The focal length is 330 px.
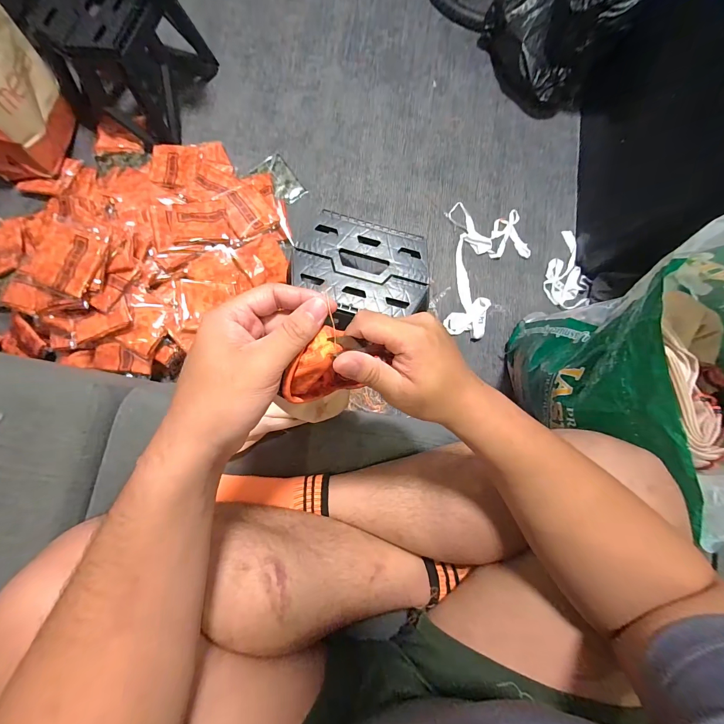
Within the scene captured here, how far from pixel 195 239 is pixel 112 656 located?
2.567 ft

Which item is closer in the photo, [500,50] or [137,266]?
[137,266]

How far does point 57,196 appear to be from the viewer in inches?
32.02

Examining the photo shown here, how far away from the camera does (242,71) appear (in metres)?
0.949

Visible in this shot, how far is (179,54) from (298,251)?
0.697 m

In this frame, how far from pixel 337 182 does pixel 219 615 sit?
969mm

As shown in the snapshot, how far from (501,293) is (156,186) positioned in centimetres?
94.1

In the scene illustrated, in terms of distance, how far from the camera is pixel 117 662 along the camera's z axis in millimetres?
178

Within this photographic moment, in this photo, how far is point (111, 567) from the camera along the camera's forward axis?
18.2cm

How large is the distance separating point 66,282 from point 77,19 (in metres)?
0.582

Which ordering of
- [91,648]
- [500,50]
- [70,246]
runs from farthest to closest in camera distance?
[500,50] → [70,246] → [91,648]

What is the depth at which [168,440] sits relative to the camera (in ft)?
0.623

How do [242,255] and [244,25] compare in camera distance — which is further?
[244,25]

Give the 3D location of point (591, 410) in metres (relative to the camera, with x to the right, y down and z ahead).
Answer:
(0.289, 0.061, 0.410)

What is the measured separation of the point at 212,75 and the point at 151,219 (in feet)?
1.703

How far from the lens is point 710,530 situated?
34.0 centimetres

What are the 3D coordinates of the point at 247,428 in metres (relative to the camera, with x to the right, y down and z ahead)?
(-0.072, 0.041, 0.205)

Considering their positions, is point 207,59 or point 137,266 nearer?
point 137,266

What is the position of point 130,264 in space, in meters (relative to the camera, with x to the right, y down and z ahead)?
(-0.496, -0.208, 0.699)

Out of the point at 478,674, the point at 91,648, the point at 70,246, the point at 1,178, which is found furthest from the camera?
the point at 1,178

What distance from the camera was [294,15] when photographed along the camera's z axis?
989 mm

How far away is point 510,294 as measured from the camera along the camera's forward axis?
2.999 feet

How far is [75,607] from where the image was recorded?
18.1cm
